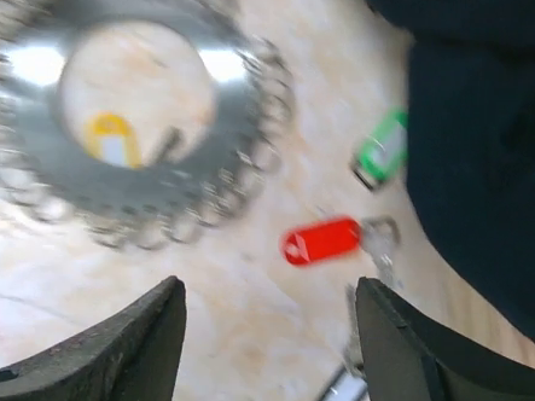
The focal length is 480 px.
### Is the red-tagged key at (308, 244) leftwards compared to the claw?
No

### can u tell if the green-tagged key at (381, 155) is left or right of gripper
right

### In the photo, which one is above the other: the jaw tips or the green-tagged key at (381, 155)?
The green-tagged key at (381, 155)

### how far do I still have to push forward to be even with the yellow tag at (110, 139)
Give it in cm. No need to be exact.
12

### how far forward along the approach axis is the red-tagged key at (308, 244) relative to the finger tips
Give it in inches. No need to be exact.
3

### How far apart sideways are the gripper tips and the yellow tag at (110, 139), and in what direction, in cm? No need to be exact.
left 9

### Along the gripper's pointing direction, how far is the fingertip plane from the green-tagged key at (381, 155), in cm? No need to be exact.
14

